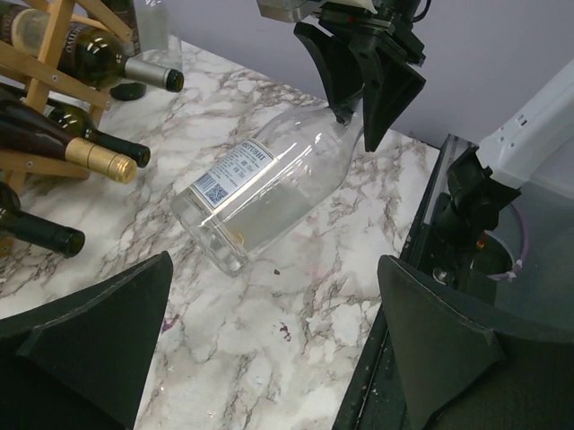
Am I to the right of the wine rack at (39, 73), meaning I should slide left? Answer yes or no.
Yes.

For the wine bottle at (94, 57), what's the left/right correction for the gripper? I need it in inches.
About 9.4 in left.

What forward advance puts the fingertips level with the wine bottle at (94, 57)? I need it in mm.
Looks like 358 mm.

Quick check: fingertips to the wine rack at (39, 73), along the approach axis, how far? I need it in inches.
11.7 in ahead.

